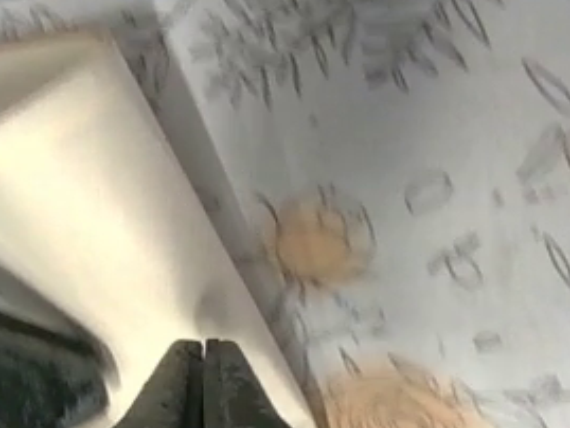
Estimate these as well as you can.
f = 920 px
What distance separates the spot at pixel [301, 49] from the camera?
Around 140 millimeters.

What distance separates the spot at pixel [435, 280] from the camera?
Around 150 millimeters.

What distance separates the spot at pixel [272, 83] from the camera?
Around 144 millimeters.

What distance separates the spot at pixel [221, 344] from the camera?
Around 141 millimeters.

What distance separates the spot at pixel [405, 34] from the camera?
Around 133 millimeters.

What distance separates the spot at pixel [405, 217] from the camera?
Around 146 millimeters.

